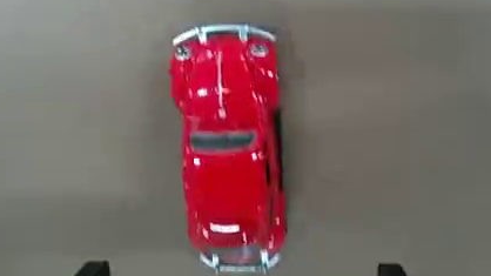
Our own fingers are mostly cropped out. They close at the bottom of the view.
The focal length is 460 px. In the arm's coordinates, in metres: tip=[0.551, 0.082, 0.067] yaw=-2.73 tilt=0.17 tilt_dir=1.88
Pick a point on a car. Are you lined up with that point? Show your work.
Car: pixel (226, 148)
Going straight down, the gripper lands at: (254, 218)
Gap right in the image ≈ -0.010 m
Gap up in the image ≈ 0.032 m
Image right, in the arm's axes = (cos(yaw), sin(yaw)) = (cos(-2.73), sin(-2.73)) = (-0.916, -0.400)
Image up, in the arm's axes = (-sin(yaw), cos(yaw)) = (0.400, -0.916)
Move = gap right × image right + gap up × image up = -0.010 × (-0.916, -0.400) + 0.032 × (0.400, -0.916) = (0.022, -0.025) m
New position = tip + move = (0.551, 0.082) + (0.022, -0.025) = (0.573, 0.057) m
Length of the move = √(0.022² + (-0.025)²) = 0.033 m
Lined up (within 0.02 m)? 0.033 ≥ 0.02, so no
